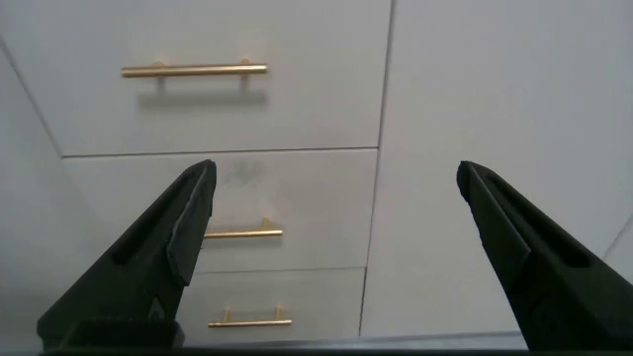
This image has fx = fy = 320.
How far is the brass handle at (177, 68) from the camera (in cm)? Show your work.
True span ≈ 15.1 cm
Edges: (121, 70), (267, 66)
Span in the image = √((267 - 121)² + (70 - 66)²) = 146 px
Distance from the camera = focal length · true span / span in the image = 320 · 15.1 / 146 = 33.1 cm
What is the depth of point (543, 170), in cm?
46.6
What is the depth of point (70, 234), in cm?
49.4
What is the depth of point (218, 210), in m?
0.47
